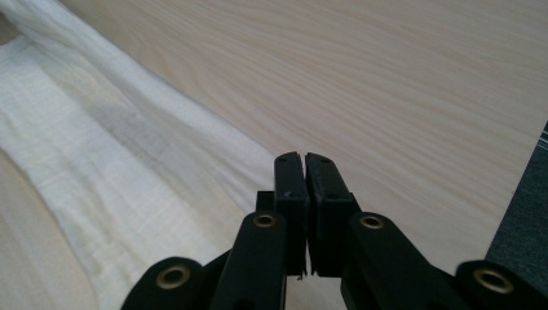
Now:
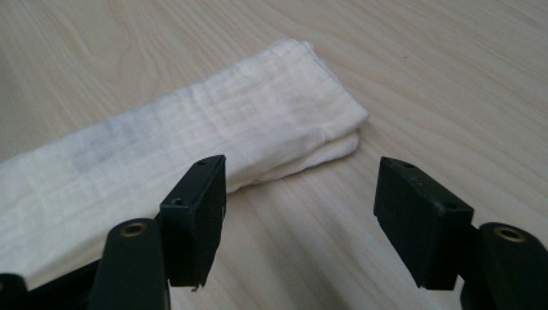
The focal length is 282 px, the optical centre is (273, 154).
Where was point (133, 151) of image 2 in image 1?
[131, 85]
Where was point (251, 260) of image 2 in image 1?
[217, 126]
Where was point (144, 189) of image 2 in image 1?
[142, 103]
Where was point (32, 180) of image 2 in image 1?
[64, 109]
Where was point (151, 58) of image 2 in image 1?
[135, 35]
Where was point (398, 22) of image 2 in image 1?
out of view
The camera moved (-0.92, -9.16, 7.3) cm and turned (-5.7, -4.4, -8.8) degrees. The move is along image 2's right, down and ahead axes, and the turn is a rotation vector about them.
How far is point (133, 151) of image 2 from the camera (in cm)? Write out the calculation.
In image 1: (131, 85)
Lens distortion: small
Corrected for the turn = (131, 85) rotated by (5.7, 4.4, 8.8) degrees = (167, 38)
Parallax in y = 38 - 151 = -113 px
Pixels from centre = 38 - 154 = -116 px
Depth = (focal length × move down - pixels from centre × move ahead) / parallax = (282 × (-9.16) - (-116) × 7.3) / (-113) = (-2583.12 - (-846.8)) / (-113) = -1736.32 / (-113) = 15.4 cm
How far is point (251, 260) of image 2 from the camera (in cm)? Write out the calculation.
In image 1: (217, 126)
Lens distortion: small
Corrected for the turn = (217, 126) rotated by (5.7, 4.4, 8.8) degrees = (246, 91)
Parallax in y = 91 - 260 = -169 px
Pixels from centre = 91 - 154 = -63 px
Depth = (focal length × move down - pixels from centre × move ahead) / parallax = (282 × (-9.16) - (-63) × 7.3) / (-169) = (-2583.12 - (-459.9)) / (-169) = -2123.22 / (-169) = 12.6 cm
